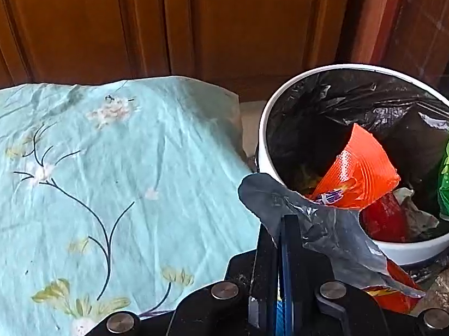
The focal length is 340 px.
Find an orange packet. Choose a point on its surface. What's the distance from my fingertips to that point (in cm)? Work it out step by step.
Where the fingertips would meet: pixel (274, 228), depth ≈ 13.1 cm
Orange packet: pixel (361, 174), depth ≈ 12.3 cm
Ahead = object depth - fingertip depth = 12.3 - 13.1 = -0.8 cm
Right of the fingertips ≈ 3.3 cm
Down from the fingertips ≈ -2.2 cm
Total distance = √(ahead² + right² + down²) = √((-0.8)² + 3.3² + (-2.2)²) = 4.0 cm
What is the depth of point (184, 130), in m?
0.289
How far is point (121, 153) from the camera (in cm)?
27.0
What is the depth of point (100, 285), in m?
0.190
